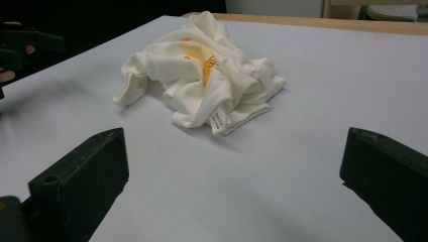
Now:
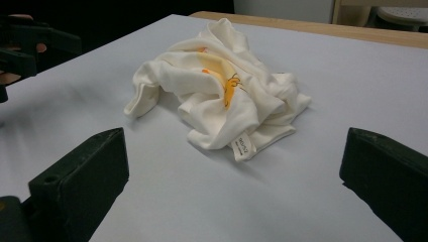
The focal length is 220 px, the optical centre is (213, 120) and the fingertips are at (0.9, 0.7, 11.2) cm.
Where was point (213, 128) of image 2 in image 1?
[193, 107]
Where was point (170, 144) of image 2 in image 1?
[155, 126]
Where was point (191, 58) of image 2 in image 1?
[174, 47]
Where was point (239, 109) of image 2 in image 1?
[214, 86]
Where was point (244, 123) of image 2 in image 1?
[219, 98]
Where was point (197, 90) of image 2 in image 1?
[180, 76]
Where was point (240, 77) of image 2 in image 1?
[217, 59]
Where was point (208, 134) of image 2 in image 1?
[189, 114]
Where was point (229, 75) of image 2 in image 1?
[207, 58]
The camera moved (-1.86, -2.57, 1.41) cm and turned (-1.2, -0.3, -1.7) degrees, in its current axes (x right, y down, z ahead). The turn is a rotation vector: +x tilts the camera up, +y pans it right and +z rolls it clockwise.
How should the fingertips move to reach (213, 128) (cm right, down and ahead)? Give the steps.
Same point in image 1: (193, 107)
Lens distortion: small
With the camera's turn undone = (193, 107) rotated by (1.2, 0.3, 1.7) degrees = (195, 102)
Parallax in y = 102 - 128 = -26 px
Pixels from centre = 102 - 120 = -18 px
Depth = (focal length × move down - pixels from centre × move ahead) / parallax = (220 × (-2.57) - (-18) × 1.41) / (-26) = (-565.4 - (-25.38)) / (-26) = -540.02 / (-26) = 20.8 cm
Right of the camera = (x - centre x) × depth / focal length = (213 - 213) × 20.8 / 220 = 0.0 cm
Down from the camera = (y - centre y) × depth / focal length = (128 - 120) × 20.8 / 220 = 0.8 cm
From the fingertips = (right, down, depth) - fingertips = (0.0, 0.8, 20.8) - (0.9, 0.7, 11.2) = (-0.9, 0.1, 9.6) cm
Between the fingers? no
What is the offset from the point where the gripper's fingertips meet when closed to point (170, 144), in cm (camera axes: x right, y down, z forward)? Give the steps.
Same point in image 1: (155, 126)
Lens distortion: small
With the camera's turn undone = (155, 126) rotated by (1.2, 0.3, 1.7) degrees = (156, 120)
Parallax in y = 120 - 144 = -24 px
Pixels from centre = 120 - 120 = 0 px
Depth = (focal length × move down - pixels from centre × move ahead) / parallax = (220 × (-2.57) - 0 × 1.41) / (-24) = (-565.4 - 0) / (-24) = -565.4 / (-24) = 23.6 cm
Right of the camera = (x - centre x) × depth / focal length = (170 - 213) × 23.6 / 220 = -4.6 cm
Down from the camera = (y - centre y) × depth / focal length = (144 - 120) × 23.6 / 220 = 2.6 cm
From the fingertips = (right, down, depth) - fingertips = (-4.6, 2.6, 23.6) - (0.9, 0.7, 11.2) = (-5.5, 1.9, 12.4) cm
Between the fingers? no
